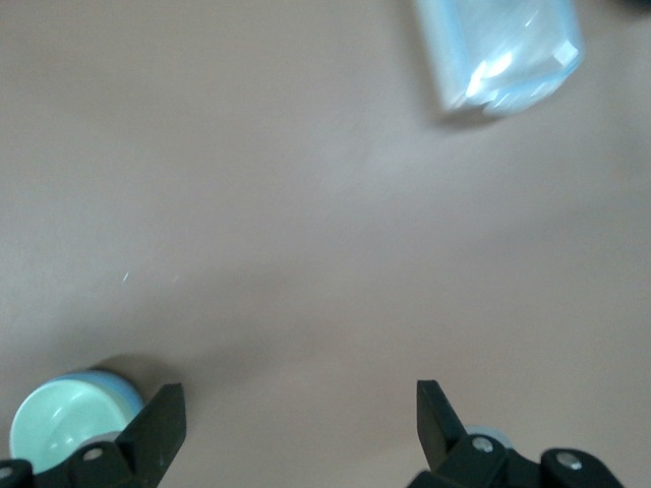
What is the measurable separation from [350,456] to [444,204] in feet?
1.130

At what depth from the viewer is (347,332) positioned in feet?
1.630

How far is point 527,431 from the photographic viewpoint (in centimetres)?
51.5

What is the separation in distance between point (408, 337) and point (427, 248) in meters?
0.115

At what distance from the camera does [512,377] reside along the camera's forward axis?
0.511m

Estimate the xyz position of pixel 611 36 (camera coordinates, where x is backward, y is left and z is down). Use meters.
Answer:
(-0.485, -0.353, -0.261)

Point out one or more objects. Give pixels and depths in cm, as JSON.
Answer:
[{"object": "blue bowl", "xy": [109, 384], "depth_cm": 42.7}, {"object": "green bowl", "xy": [57, 426], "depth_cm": 42.2}]

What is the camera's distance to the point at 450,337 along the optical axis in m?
0.503

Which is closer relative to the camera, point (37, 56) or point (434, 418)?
point (434, 418)

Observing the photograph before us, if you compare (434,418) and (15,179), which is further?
(15,179)

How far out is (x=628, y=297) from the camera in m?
0.510

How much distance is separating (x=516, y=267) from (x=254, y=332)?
0.340 m

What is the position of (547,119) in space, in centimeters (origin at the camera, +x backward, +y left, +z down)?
(-48.9, -27.5, -15.8)

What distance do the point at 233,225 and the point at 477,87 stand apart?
318mm

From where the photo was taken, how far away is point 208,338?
19.33 inches

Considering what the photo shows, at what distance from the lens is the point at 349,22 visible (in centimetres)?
46.3

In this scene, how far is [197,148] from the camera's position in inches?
18.36
